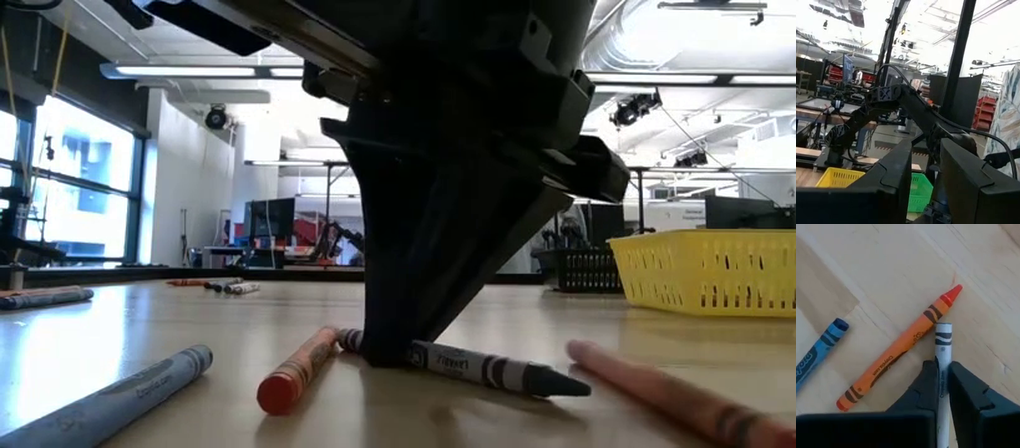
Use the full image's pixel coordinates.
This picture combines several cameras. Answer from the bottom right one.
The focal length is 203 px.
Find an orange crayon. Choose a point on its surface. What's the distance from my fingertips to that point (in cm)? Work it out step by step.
Where the fingertips would meet: pixel (946, 370), depth ≈ 10.9 cm
Orange crayon: pixel (900, 349), depth ≈ 10.7 cm
Ahead = object depth - fingertip depth = 10.7 - 10.9 = -0.2 cm
Right of the fingertips ≈ -2.5 cm
Down from the fingertips ≈ -1.2 cm
Straight-line distance = sqrt(ahead^2 + right^2 + down^2) = sqrt((-0.2)^2 + (-2.5)^2 + (-1.2)^2) = 2.8 cm
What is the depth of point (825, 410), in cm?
11.6
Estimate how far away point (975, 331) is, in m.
0.109
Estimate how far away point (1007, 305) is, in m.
0.108
